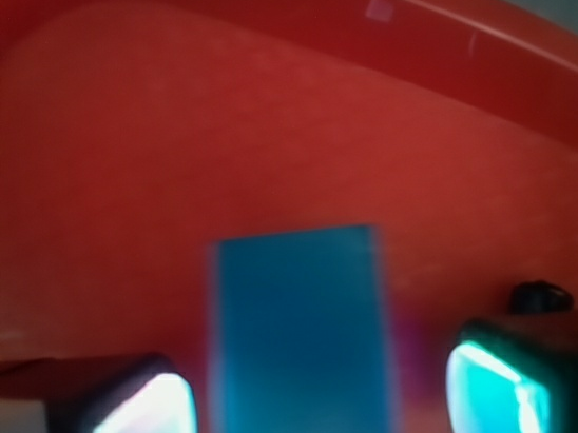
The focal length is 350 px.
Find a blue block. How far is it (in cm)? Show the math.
Location: (306, 408)
Edge pixels: (220, 371), (388, 360)
Size in pixels = sqrt((388 - 220)^2 + (371 - 360)^2) = 168 px
Real size ≈ 2.8 cm
Distance from the camera = focal length * real size / size in pixels = 350 * 2.8 / 168 = 5.8 cm
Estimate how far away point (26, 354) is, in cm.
7.1
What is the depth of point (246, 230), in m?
0.076
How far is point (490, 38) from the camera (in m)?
0.070
